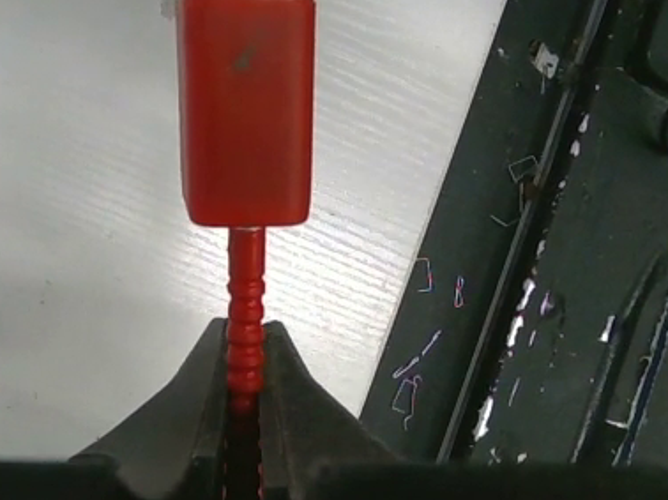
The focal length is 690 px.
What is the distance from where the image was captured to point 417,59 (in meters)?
0.260

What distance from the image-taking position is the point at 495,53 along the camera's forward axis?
0.909 feet

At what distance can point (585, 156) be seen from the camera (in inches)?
10.86

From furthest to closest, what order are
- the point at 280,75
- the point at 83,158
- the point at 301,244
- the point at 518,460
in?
the point at 518,460 > the point at 301,244 > the point at 83,158 > the point at 280,75

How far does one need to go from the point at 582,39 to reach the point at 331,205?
0.132 m

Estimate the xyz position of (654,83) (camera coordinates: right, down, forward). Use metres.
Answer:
(0.124, -0.064, 0.279)

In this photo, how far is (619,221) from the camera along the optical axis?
279 millimetres

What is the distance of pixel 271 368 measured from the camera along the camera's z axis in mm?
110

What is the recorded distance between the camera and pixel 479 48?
0.875 ft

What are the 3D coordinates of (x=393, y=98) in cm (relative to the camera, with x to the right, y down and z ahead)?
(2.1, -5.6, 25.7)

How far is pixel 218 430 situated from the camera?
3.42 inches

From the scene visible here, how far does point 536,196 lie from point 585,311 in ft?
0.160

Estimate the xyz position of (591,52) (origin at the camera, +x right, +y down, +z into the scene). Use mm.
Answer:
(103, -80, 287)

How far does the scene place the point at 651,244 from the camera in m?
0.281

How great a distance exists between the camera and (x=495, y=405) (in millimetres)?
265

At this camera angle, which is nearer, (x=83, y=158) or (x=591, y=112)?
(x=83, y=158)

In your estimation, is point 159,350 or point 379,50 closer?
point 159,350

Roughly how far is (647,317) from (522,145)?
83 mm

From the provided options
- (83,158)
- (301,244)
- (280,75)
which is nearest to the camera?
(280,75)

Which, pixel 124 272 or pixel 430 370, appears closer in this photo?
pixel 124 272

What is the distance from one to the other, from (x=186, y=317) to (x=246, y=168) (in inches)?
6.09
